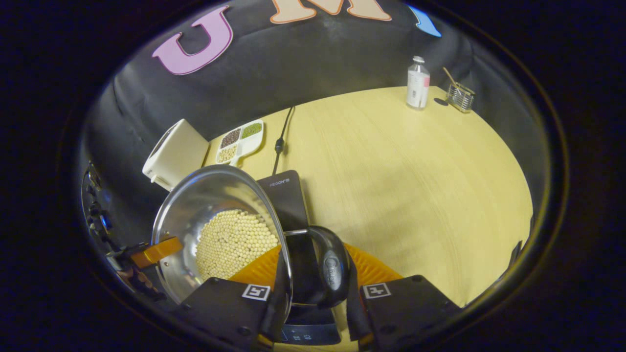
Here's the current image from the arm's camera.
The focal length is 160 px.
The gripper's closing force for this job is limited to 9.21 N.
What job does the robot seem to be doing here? Handling a pan of small pale pieces, perhaps cooking
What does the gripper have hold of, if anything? The black handle of the metal pan
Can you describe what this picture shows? A fisheye view shows a gripper at a light wooden table with a metal pan of small pale round pieces, a divided tray, a white container, a bottle and a small wire basket, with large colourful letters on the dark wall behind.
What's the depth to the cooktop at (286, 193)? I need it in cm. Somewhere near 23.5 centimetres.
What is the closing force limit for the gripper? The gripper's closing force is limited to 9.21 N.
